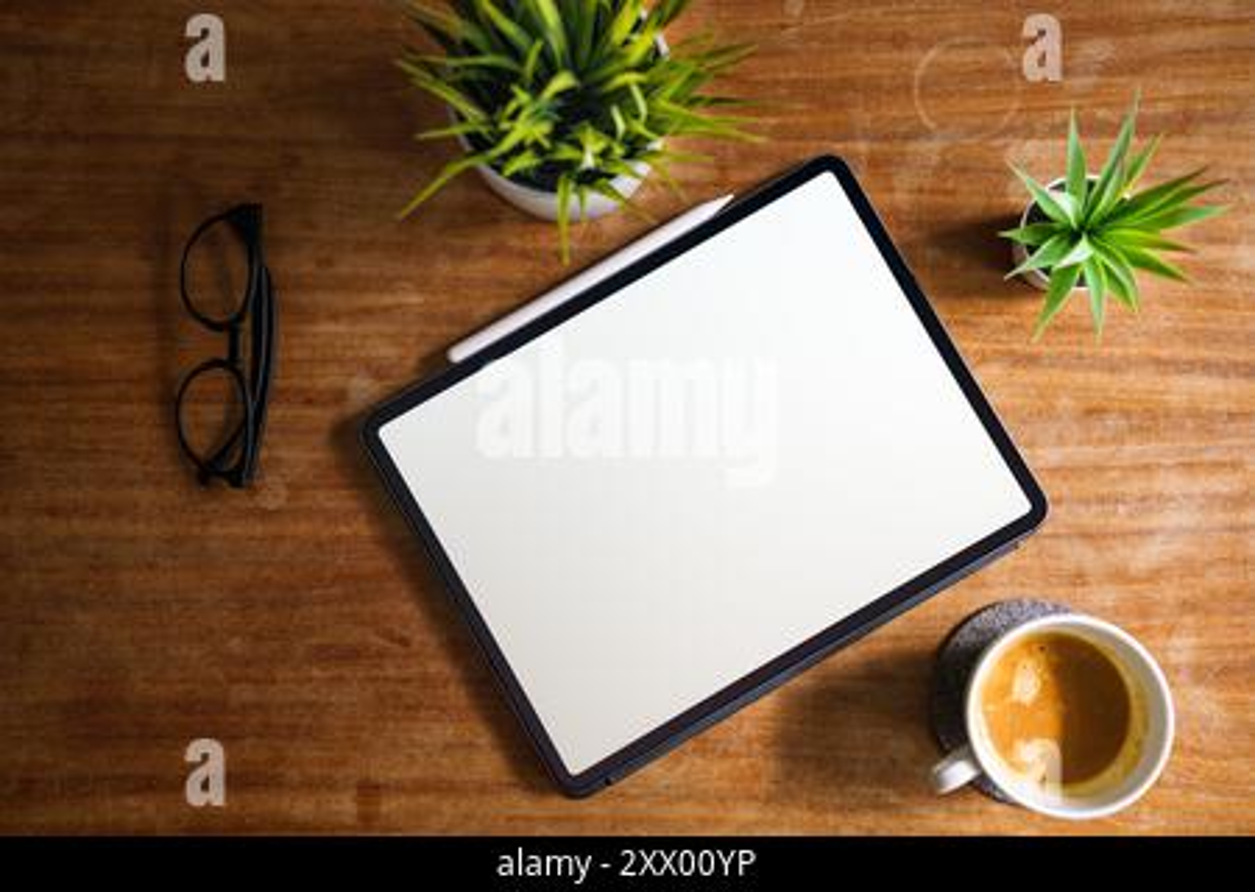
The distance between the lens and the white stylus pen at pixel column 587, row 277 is 87.2 cm.
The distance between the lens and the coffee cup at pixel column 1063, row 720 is 84.1 cm.
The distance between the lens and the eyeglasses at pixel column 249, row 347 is 88.1 cm.
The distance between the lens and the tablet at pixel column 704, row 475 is 86.8 cm.
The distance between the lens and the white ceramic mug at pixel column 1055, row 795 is 83.1 cm.
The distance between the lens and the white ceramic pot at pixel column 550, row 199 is 83.6 cm.
